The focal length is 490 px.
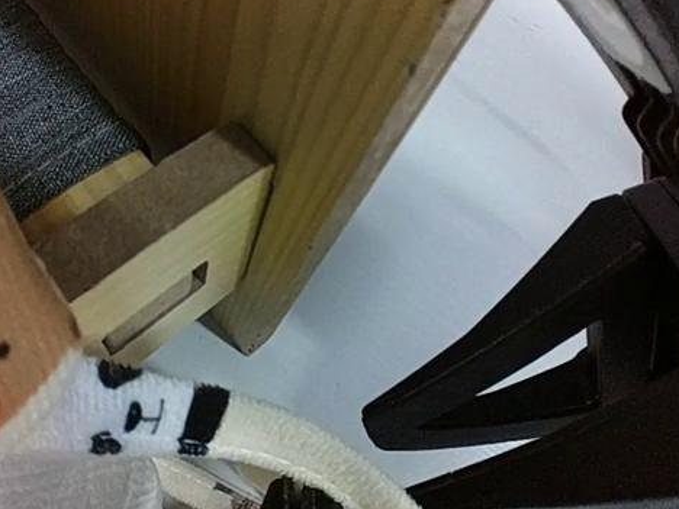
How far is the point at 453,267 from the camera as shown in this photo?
0.190 m

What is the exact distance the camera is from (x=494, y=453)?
0.163 m

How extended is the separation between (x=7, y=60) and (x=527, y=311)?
120 millimetres

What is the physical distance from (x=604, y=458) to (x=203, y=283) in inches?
2.99

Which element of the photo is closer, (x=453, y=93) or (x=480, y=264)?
(x=480, y=264)

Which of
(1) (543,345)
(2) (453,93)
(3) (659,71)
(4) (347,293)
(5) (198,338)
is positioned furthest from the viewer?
(2) (453,93)

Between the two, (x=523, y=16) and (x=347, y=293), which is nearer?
(x=347, y=293)

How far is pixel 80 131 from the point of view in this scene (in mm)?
80

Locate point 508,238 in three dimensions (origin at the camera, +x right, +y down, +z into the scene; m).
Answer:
(0.073, -0.007, 0.204)

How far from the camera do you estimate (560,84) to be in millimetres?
265

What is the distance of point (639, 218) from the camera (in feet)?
0.294

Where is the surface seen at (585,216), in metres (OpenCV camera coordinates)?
(0.053, -0.008, 0.098)

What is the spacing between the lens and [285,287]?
0.097 metres

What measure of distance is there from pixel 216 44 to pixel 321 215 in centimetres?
2.8

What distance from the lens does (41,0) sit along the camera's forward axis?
0.093 metres

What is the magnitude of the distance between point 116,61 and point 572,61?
29.2cm

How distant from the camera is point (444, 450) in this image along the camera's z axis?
15.9 centimetres

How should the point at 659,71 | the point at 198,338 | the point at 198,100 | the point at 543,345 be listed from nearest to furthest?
1. the point at 659,71
2. the point at 198,100
3. the point at 543,345
4. the point at 198,338

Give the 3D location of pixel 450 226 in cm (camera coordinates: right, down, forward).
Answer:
(4.5, -1.1, 19.7)

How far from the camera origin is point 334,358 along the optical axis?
0.161 metres

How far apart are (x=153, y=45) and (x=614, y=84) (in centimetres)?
32.0

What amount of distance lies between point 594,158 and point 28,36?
0.263m

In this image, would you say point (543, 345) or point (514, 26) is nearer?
point (543, 345)
